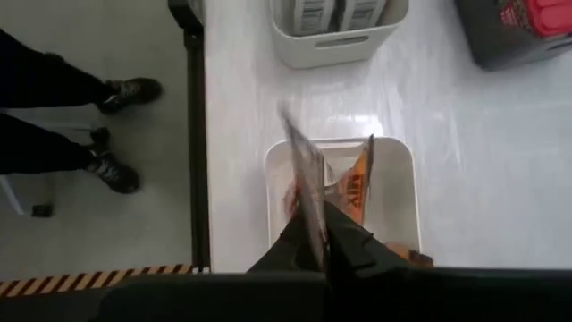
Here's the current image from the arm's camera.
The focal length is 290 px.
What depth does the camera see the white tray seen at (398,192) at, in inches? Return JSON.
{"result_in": 12.0}
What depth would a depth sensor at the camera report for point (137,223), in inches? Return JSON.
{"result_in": 43.0}
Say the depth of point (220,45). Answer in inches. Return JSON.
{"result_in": 14.5}
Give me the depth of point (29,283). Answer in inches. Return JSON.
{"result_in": 42.1}
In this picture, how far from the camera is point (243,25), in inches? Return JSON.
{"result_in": 14.6}
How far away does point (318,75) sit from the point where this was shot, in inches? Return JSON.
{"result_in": 14.4}
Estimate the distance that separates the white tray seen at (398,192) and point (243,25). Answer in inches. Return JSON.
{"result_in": 11.0}
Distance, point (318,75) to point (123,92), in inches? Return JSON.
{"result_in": 37.9}
